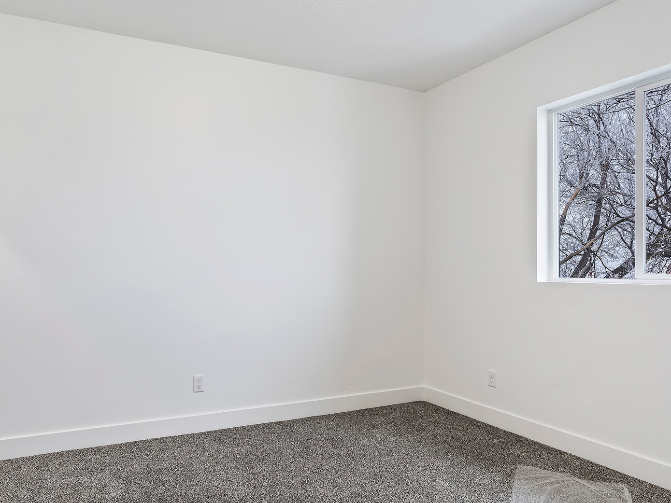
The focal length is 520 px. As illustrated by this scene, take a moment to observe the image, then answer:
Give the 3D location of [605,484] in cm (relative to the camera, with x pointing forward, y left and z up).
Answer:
(274, -140, -121)

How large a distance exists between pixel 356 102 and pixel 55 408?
10.1ft

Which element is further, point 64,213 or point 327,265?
point 327,265

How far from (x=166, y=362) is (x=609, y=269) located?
288cm

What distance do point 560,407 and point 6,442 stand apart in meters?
3.36

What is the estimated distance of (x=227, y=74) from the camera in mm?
3683

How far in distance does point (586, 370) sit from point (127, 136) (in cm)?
320

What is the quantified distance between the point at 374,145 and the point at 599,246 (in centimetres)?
185

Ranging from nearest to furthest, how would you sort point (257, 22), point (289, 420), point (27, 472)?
point (27, 472) → point (257, 22) → point (289, 420)

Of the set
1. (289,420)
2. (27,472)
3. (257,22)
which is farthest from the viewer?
(289,420)

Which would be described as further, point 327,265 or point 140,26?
point 327,265

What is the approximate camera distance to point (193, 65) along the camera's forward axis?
356 cm

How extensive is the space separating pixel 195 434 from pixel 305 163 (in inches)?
82.9

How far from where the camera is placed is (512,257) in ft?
12.1

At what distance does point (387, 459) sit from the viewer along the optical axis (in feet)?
9.96

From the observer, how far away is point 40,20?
10.2ft

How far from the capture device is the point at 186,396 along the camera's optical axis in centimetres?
347

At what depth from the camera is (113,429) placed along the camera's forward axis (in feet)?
10.5

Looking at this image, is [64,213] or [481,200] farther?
[481,200]

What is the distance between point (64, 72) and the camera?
3.16 meters

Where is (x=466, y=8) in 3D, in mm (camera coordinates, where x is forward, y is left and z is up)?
(3090, -757, 1406)

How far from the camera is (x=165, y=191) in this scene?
344 centimetres

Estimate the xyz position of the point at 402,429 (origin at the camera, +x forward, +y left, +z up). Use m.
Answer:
(3.61, -0.46, -1.25)
